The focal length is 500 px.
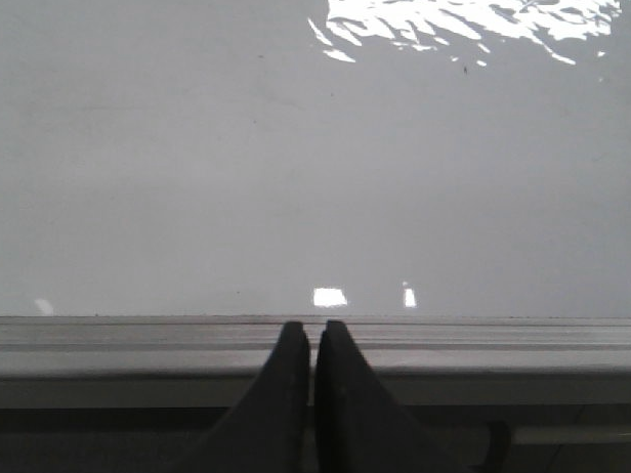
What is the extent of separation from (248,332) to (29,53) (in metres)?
0.123

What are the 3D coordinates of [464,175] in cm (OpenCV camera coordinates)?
(5.5, -2.3, 18.6)

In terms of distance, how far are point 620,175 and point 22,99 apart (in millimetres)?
219

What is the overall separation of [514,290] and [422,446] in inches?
5.03

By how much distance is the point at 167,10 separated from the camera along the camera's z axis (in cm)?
18.0

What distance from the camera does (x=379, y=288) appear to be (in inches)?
7.08

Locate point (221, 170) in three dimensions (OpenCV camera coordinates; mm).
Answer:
(-33, -24, 179)

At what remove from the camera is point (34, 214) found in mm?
172

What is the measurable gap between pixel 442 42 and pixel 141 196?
12.4 centimetres

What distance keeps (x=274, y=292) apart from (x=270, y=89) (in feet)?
0.240

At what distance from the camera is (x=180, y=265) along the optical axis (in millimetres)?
175

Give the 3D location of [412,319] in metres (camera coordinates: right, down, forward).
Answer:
(0.034, 0.029, 0.178)

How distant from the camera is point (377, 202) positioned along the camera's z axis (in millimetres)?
183

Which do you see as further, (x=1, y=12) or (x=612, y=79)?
(x=612, y=79)

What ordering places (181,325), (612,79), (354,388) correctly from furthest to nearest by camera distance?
(612,79), (181,325), (354,388)

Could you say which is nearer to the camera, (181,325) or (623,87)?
(181,325)

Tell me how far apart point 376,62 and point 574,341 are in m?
0.121

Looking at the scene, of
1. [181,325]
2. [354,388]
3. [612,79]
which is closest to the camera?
[354,388]

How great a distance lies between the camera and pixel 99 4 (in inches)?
6.99

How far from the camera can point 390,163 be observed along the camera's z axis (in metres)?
0.184

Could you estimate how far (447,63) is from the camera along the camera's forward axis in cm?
18.9

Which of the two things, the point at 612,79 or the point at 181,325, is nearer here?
the point at 181,325

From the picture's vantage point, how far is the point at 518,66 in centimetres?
19.2
